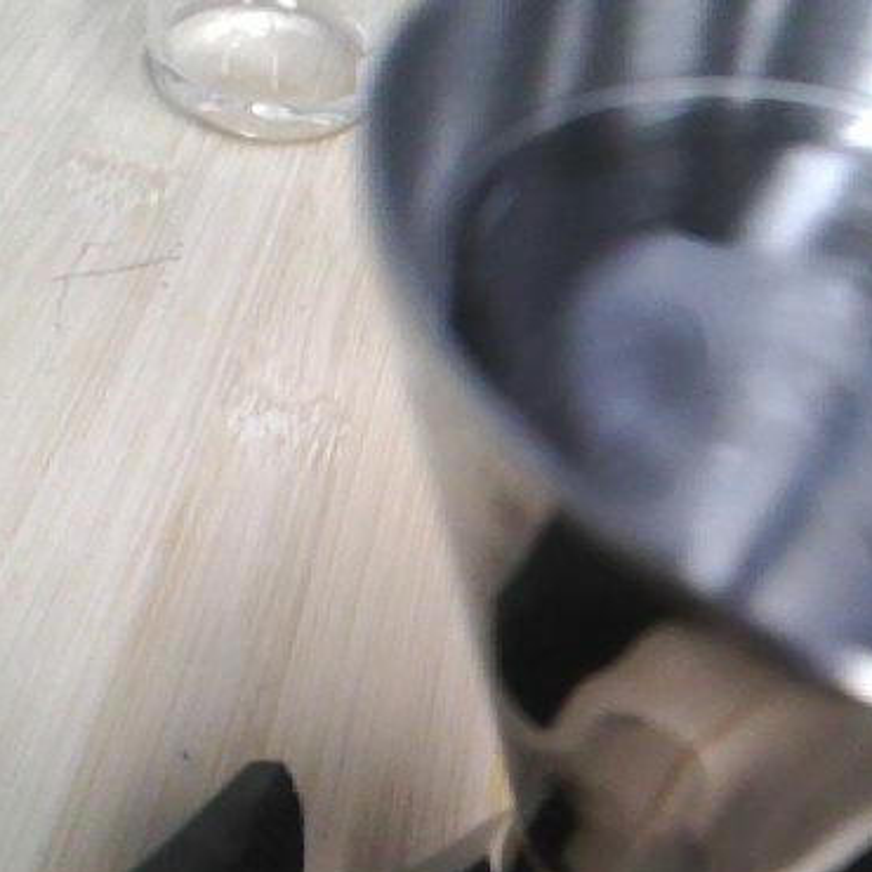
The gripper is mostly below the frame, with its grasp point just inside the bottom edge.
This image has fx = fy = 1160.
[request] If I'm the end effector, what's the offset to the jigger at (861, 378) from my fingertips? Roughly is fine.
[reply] Right by 26 mm, then up by 48 mm, then back by 2 mm.
